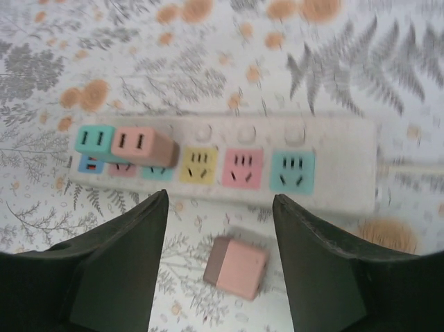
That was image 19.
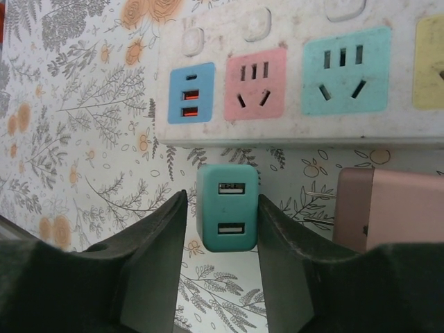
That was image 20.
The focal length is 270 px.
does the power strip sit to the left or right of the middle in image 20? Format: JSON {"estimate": "right"}
